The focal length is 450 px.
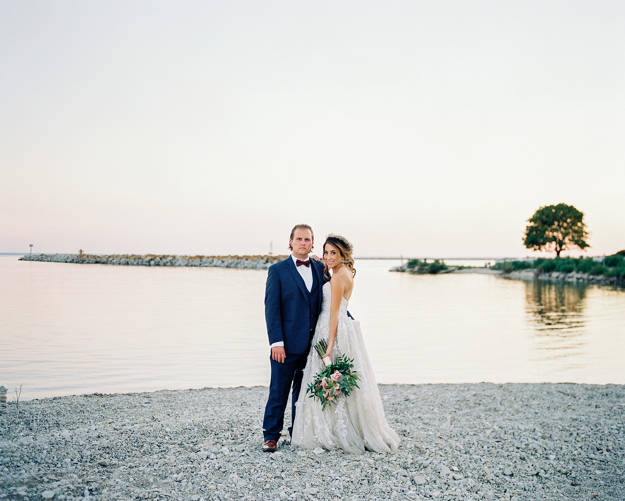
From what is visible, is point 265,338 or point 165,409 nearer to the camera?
point 165,409

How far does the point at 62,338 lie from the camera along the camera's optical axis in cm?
1062

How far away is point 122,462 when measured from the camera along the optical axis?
12.4ft

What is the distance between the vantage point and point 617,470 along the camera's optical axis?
426 cm

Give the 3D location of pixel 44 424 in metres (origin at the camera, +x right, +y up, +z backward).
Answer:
(-2.83, -1.84, -4.71)

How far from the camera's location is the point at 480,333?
13297 mm

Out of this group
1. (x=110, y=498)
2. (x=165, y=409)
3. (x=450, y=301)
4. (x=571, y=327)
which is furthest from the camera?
(x=450, y=301)

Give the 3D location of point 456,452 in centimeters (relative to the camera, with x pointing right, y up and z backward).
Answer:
(143, -201, -445)

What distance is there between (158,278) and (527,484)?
30842mm

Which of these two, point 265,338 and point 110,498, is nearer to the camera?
point 110,498

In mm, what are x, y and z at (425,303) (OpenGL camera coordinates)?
(5231, -2471, -20703)

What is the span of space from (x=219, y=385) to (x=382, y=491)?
15.4ft

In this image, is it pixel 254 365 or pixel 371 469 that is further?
pixel 254 365

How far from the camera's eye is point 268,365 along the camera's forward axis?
9102 millimetres

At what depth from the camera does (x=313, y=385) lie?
4133 millimetres

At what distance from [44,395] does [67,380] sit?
0.92m

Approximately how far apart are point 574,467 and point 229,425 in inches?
138

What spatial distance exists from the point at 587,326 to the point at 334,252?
13.2m

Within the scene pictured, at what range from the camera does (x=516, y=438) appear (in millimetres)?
4949

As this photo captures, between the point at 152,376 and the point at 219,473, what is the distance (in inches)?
186

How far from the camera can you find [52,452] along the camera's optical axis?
3.86 meters

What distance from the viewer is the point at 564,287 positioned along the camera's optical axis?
102ft

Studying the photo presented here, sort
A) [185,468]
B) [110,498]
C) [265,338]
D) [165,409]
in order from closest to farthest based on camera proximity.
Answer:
[110,498], [185,468], [165,409], [265,338]
